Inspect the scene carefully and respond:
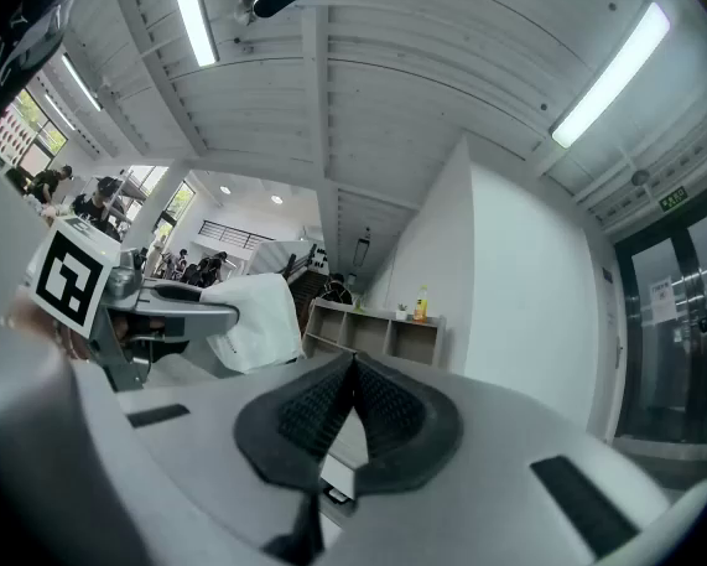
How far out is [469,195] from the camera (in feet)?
3.244

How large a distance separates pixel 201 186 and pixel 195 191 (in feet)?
1.271

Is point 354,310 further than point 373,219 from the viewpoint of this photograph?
No

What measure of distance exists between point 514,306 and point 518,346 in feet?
0.684

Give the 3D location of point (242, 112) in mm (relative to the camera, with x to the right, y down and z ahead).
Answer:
(-1261, -1850, 1385)

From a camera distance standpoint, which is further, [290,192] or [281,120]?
[290,192]

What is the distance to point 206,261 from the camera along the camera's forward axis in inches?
124.08

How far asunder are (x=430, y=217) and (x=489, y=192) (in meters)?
0.756

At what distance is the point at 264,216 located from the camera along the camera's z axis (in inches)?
212.74

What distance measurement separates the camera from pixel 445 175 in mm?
1494

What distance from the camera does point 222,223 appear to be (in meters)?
5.530

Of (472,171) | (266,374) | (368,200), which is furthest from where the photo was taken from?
(368,200)

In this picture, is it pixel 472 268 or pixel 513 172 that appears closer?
pixel 472 268

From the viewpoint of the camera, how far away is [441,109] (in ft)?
3.422

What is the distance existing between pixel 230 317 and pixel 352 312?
979 millimetres

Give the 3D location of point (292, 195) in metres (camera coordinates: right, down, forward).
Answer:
(-1.513, -2.145, 4.171)

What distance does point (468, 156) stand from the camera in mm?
1051

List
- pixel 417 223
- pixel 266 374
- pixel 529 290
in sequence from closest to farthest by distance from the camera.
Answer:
pixel 266 374 < pixel 529 290 < pixel 417 223

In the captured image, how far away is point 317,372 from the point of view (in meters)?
0.088

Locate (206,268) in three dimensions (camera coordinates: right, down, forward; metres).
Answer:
(-2.804, -0.228, 3.023)

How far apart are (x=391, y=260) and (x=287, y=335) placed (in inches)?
120.68

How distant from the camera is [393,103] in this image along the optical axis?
3.672 feet

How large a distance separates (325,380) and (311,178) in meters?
2.380
